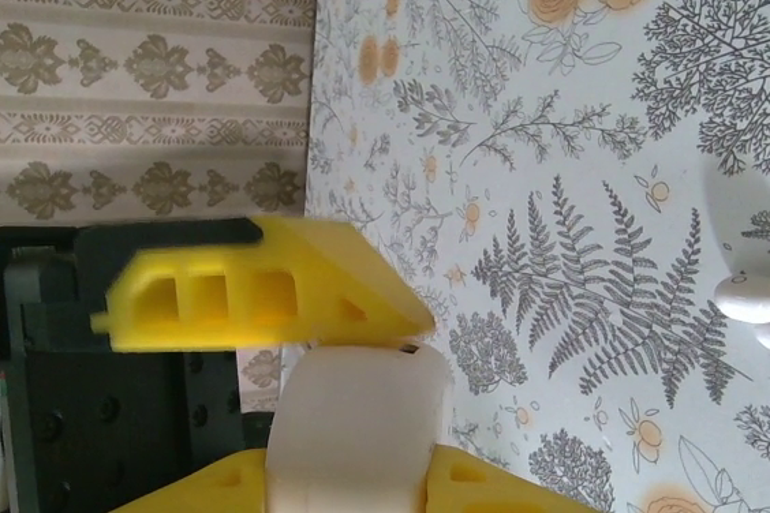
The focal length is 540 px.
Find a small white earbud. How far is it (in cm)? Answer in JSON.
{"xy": [742, 300], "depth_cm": 17.0}
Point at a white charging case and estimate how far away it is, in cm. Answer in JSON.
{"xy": [354, 427], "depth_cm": 8.4}
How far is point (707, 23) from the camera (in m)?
0.187
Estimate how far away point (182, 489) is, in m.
0.076
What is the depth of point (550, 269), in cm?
26.8
